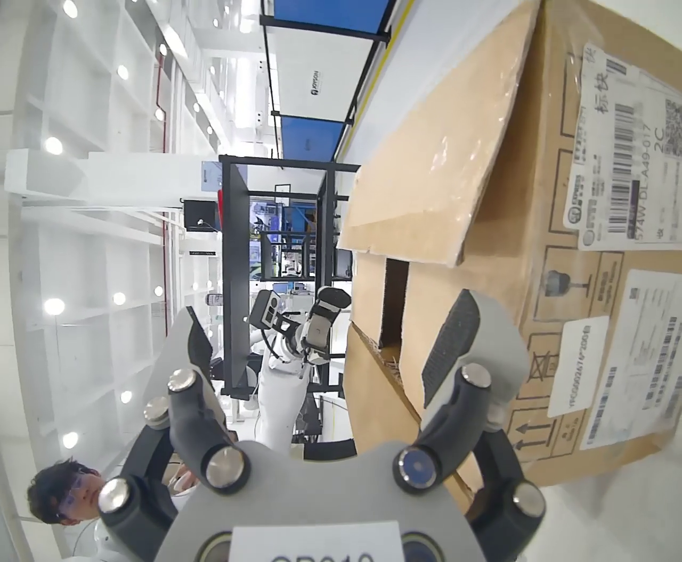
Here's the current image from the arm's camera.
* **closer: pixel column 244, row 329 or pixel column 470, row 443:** pixel column 470, row 443
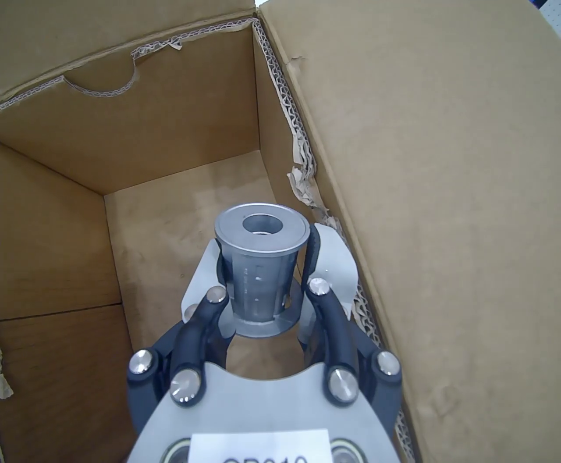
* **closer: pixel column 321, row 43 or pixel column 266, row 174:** pixel column 321, row 43
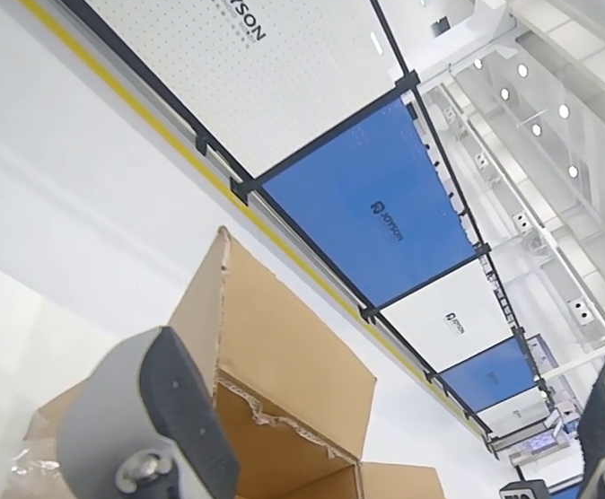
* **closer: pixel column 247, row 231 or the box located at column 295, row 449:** box located at column 295, row 449
